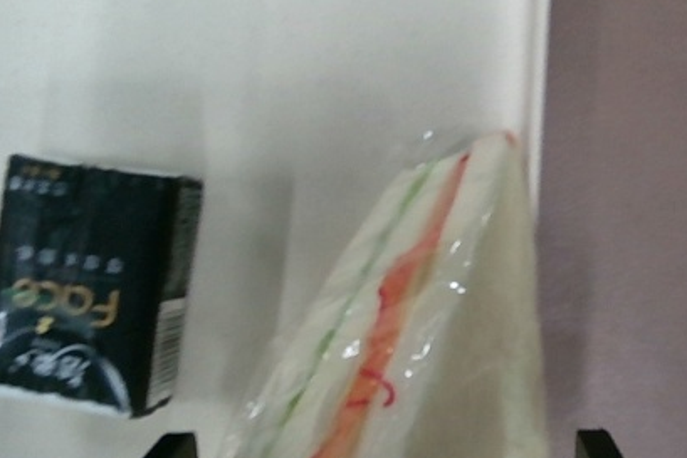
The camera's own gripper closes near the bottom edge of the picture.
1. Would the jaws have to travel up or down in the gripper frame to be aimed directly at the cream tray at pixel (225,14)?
Up
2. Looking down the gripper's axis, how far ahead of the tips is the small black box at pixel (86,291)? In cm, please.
3.8 centimeters
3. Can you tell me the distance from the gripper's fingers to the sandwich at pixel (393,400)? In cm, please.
1.9 centimeters
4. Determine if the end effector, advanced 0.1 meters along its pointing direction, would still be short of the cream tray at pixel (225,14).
No
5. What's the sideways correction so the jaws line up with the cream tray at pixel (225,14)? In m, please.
Left: 0.063 meters
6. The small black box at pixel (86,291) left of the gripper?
Yes
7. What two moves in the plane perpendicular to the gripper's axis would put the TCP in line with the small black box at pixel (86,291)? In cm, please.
Left: 9.3 centimeters, up: 2.6 centimeters
